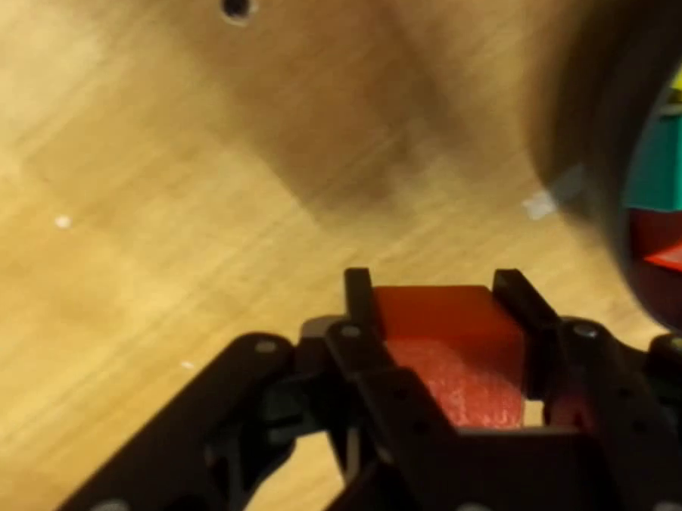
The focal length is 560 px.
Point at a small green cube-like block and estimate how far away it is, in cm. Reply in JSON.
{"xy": [680, 164], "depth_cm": 18.6}
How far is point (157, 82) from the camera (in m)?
0.191
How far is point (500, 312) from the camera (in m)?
0.152
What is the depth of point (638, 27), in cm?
18.5
